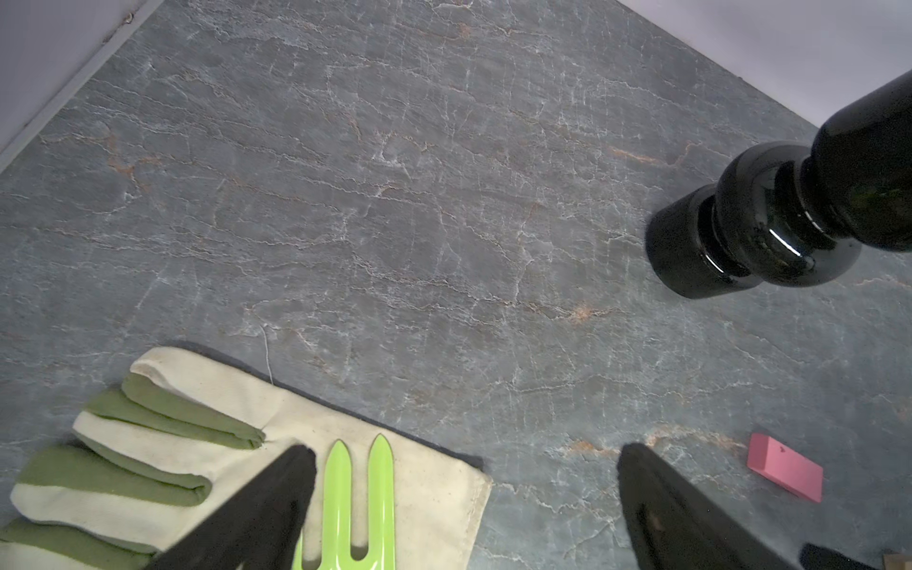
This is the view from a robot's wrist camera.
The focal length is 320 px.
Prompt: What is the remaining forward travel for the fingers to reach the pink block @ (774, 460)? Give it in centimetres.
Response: About 11.3 cm.

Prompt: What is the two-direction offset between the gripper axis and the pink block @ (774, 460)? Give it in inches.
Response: Right 10.4 in / down 6.3 in.

